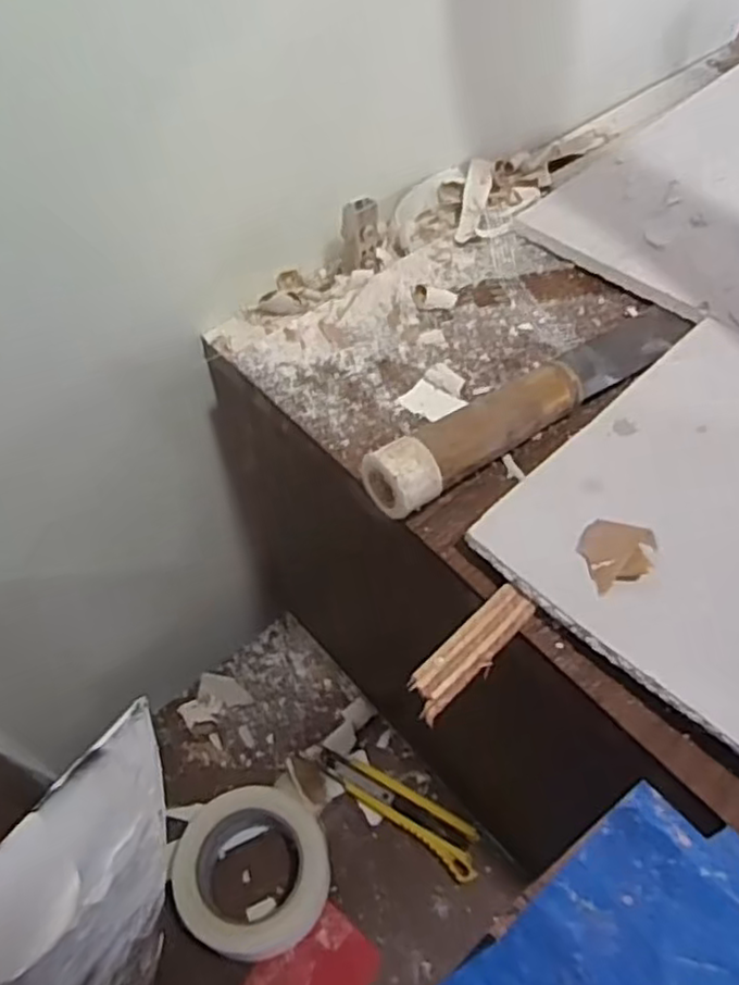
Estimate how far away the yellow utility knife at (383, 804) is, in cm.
63.9
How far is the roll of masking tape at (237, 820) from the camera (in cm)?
58.9
